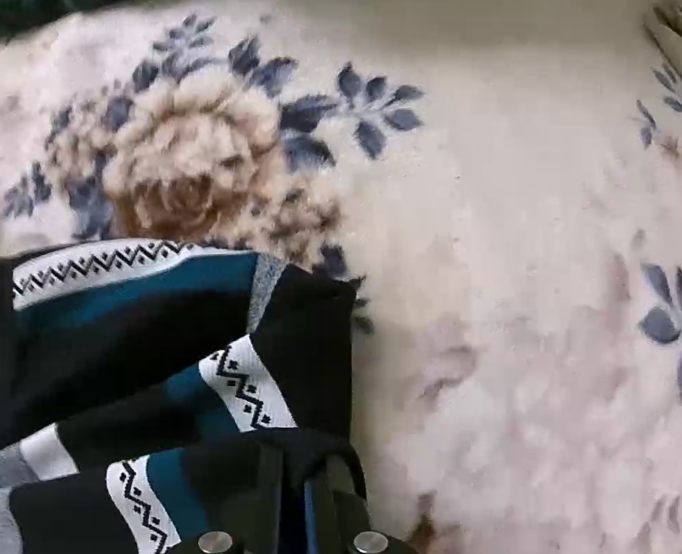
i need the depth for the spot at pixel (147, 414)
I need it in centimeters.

Estimated at 16.9 cm.

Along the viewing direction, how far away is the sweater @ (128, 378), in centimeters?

Roughly 18.0 cm from the viewpoint.

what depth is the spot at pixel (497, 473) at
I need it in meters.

About 0.180 m.

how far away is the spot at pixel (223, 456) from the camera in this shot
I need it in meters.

Roughly 0.144 m.

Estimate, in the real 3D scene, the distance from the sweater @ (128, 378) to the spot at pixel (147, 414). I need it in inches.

Approximately 0.9 in.

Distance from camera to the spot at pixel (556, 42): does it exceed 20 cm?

Yes.

